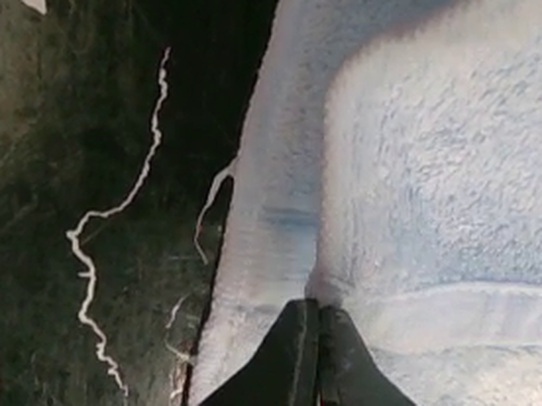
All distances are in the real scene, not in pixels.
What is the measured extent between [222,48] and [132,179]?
0.101 ft

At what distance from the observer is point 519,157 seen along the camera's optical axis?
15.6 cm

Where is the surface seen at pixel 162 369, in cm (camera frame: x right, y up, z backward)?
(-2.4, -3.7, -17.3)

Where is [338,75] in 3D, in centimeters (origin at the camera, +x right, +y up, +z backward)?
(1.3, 2.4, -14.2)

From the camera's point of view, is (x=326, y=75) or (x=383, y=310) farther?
(x=383, y=310)

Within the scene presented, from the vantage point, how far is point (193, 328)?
0.168 meters

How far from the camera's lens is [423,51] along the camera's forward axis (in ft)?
0.462

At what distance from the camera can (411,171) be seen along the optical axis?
0.154 m

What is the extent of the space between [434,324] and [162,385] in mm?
64

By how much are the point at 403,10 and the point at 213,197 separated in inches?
1.99

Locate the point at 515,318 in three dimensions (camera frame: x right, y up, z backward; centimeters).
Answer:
(5.9, -2.8, -17.9)

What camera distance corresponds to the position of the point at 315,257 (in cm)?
16.2

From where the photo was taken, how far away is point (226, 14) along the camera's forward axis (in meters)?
0.133

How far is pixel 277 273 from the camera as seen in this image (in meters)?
0.164

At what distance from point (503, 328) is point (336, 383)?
0.094 metres

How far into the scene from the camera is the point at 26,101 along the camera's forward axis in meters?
0.136

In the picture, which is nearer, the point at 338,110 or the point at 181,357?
the point at 338,110

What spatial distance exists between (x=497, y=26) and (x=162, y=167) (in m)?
0.068

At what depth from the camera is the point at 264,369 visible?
10.5 centimetres

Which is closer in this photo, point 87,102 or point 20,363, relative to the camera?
point 87,102

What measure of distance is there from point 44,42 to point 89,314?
0.059 m
